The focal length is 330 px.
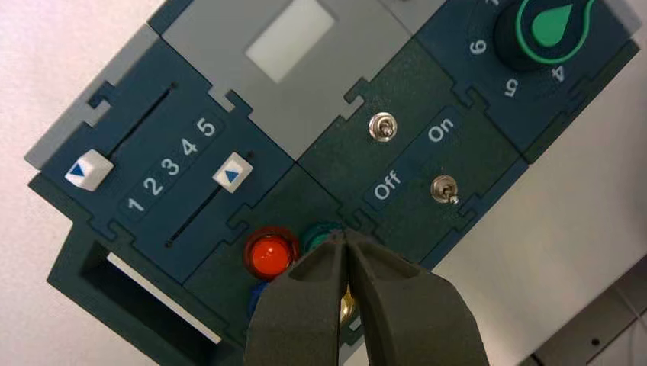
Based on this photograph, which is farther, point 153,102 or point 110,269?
point 110,269

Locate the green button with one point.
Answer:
(319, 235)

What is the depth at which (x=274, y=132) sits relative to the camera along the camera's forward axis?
18.7cm

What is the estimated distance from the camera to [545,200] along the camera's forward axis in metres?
0.30

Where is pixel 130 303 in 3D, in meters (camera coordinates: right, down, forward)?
(-0.116, 0.071, 0.197)

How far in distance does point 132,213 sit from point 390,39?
176mm

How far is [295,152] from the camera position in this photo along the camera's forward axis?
0.19m

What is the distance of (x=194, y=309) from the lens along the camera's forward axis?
0.636 feet

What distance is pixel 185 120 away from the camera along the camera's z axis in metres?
0.18

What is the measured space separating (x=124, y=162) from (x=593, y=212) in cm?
38.6

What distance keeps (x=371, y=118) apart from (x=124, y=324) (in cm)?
18.8

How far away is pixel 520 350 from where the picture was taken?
319mm

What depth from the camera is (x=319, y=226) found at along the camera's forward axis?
19.4 cm

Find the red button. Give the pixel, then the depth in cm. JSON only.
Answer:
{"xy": [271, 254], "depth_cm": 18.6}

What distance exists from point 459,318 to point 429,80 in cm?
15.3

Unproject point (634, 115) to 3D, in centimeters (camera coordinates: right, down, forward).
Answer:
(28.3, -6.4, 29.8)

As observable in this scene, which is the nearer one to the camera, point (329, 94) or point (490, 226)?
point (329, 94)

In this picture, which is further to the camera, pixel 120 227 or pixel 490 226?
pixel 490 226

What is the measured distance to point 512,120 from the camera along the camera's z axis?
0.20m
